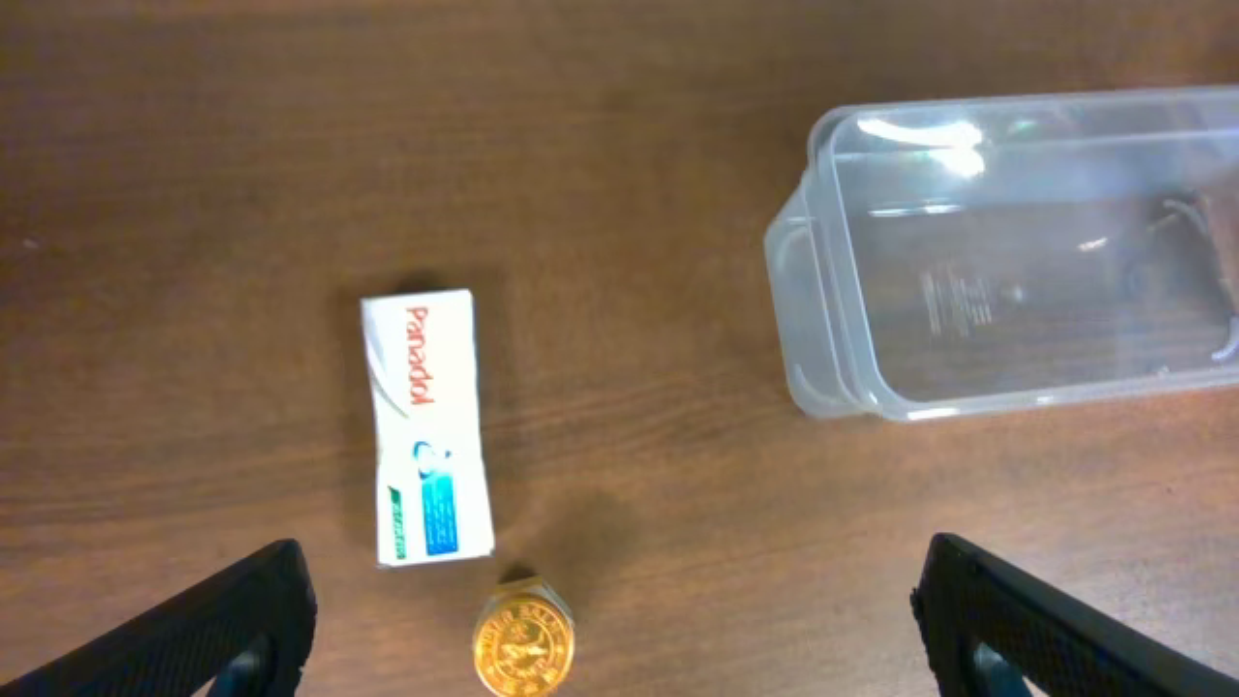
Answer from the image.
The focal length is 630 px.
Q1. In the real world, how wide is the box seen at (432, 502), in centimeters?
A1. The box seen at (432, 502): about 4.5 cm.

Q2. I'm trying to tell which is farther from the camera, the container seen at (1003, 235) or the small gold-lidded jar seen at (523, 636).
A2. The container.

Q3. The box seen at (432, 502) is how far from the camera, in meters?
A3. Roughly 0.274 m from the viewpoint.

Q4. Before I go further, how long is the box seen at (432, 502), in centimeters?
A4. Around 12.1 cm, longest side.

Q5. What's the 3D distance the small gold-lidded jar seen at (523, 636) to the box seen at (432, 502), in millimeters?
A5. They're about 69 mm apart.

